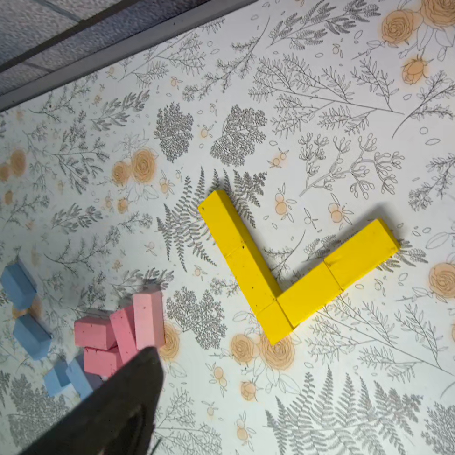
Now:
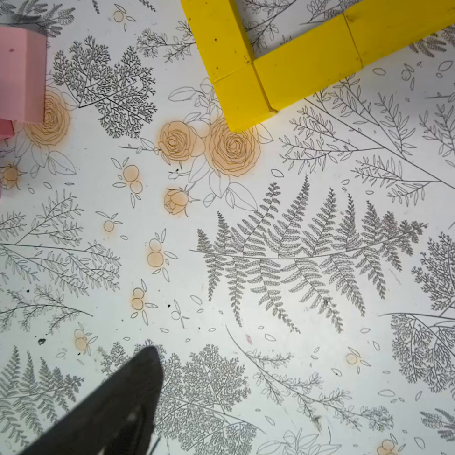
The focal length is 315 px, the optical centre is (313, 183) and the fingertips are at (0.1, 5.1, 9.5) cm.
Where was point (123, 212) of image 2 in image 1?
[217, 401]
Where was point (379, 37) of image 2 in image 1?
[349, 273]
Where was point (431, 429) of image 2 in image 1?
out of view
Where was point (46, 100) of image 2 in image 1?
[165, 329]
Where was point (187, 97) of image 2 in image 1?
[243, 318]
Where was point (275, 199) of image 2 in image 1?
[311, 384]
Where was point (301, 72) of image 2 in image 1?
[306, 301]
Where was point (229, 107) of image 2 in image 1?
[267, 329]
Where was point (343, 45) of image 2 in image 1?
[328, 282]
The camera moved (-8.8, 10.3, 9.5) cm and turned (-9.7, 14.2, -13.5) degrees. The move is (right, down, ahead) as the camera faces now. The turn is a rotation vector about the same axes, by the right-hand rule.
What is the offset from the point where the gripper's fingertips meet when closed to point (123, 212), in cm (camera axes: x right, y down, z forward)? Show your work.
In image 1: (217, 401)
Lens distortion: small, but non-square pixels can throw off triangulation
Depth by eye ≈ 23.5 cm
Right of the camera ≈ -14.3 cm
Down from the camera ≈ 2.0 cm
From the fingertips = (right, down, depth) - fingertips = (-14.3, 2.0, 23.5) - (0.1, 5.1, 9.5) = (-14.4, -3.1, 14.0) cm
Between the fingers? no
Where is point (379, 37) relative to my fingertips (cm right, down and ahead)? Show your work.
In image 1: (349, 273)
Lens distortion: small, but non-square pixels can throw off triangulation
Depth by eye ≈ 18.5 cm
Right of the camera ≈ 3.9 cm
Down from the camera ≈ -8.0 cm
From the fingertips = (right, down, depth) - fingertips = (3.9, -8.0, 18.5) - (0.1, 5.1, 9.5) = (3.8, -13.1, 9.0) cm
Between the fingers? no
